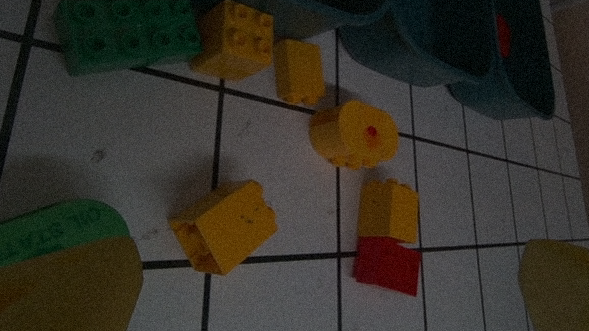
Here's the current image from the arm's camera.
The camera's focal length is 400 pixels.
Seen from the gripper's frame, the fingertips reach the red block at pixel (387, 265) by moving 4.3 centimeters to the right, 15.1 centimeters down and 13.7 centimeters forward.
